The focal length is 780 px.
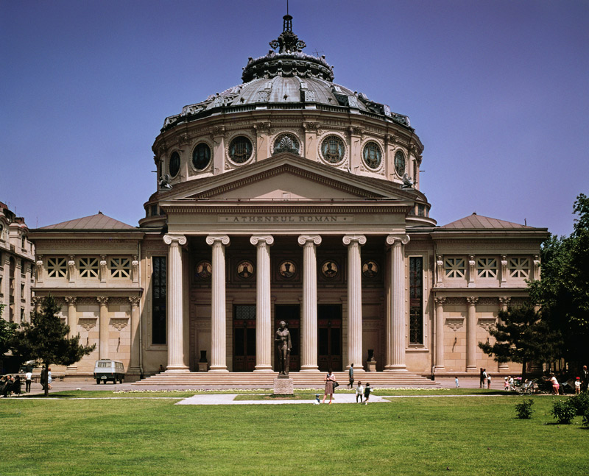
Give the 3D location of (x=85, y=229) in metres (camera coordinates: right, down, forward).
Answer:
(-18.38, -0.78, 69.06)

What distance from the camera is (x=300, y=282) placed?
2719 inches

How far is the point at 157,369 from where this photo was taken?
2650 inches

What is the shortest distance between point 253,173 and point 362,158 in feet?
55.4

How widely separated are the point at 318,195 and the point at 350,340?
1180 centimetres

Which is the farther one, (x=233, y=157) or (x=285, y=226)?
(x=233, y=157)

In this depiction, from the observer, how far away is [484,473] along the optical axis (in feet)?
64.6

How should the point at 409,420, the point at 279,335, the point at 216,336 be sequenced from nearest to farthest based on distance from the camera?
the point at 409,420, the point at 279,335, the point at 216,336

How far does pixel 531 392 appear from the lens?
4928cm

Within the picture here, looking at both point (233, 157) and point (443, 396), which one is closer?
point (443, 396)

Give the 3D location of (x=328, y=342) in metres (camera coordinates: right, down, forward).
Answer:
(3.00, 9.17, 68.75)

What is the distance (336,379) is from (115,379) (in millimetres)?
18173

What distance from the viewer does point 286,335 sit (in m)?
46.6

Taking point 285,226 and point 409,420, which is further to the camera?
point 285,226

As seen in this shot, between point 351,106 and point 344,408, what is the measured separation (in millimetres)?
44202

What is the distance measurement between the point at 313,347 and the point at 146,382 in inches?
514

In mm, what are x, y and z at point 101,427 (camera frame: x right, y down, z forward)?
(-7242, 7118, 29500)

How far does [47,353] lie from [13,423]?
1799 cm

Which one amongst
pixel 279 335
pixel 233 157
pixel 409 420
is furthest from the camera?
pixel 233 157

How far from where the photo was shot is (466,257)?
69.4 m

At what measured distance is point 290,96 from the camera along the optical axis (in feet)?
257

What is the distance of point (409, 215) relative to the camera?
78000mm

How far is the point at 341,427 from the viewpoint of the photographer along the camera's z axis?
29.3 m
